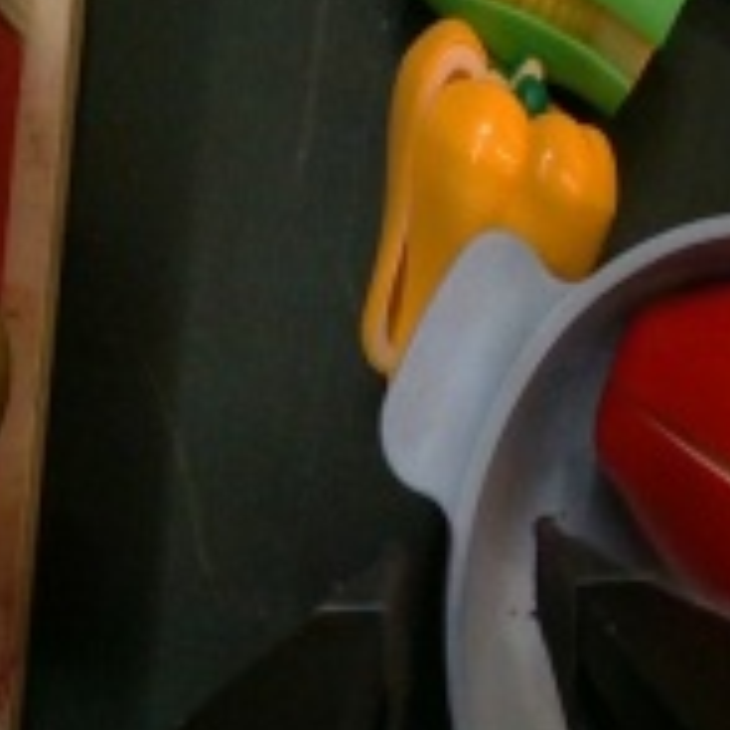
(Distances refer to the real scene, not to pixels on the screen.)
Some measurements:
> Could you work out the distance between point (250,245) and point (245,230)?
Approximately 3 millimetres.
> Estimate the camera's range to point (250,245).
176 millimetres from the camera.
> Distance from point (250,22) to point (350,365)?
About 60 millimetres apart.
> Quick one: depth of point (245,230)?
176 millimetres.
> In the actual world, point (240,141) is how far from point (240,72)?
approx 11 millimetres
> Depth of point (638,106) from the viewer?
Estimated at 170 millimetres.
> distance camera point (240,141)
About 177 millimetres from the camera.
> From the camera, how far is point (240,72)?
177 millimetres.
